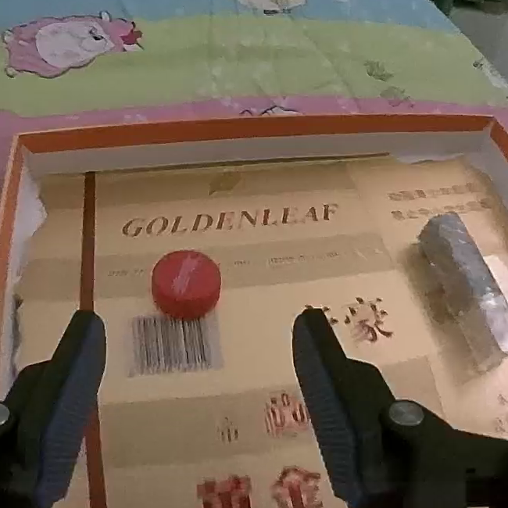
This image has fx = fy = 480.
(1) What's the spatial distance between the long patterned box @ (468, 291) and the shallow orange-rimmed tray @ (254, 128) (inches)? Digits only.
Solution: 5.6
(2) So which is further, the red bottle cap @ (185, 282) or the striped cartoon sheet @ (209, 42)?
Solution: striped cartoon sheet
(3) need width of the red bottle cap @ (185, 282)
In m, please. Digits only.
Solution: 0.030
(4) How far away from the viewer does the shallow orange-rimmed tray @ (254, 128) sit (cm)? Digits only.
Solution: 26.2
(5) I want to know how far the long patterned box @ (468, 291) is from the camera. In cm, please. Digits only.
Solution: 19.9
